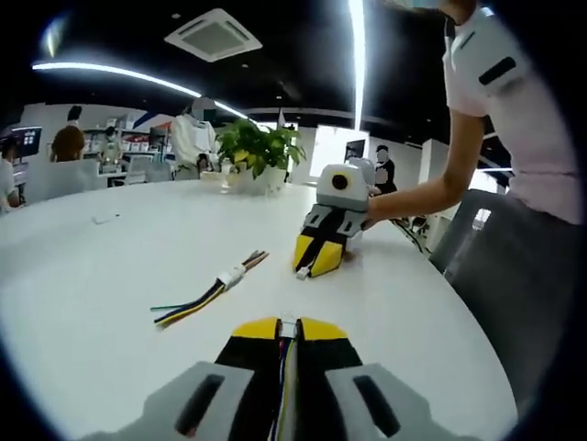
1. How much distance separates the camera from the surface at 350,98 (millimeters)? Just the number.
3506
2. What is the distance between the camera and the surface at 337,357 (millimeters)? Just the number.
64
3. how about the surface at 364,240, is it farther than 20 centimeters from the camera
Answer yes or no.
Yes
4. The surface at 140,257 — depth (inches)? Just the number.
6.6
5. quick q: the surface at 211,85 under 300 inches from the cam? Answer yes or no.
Yes
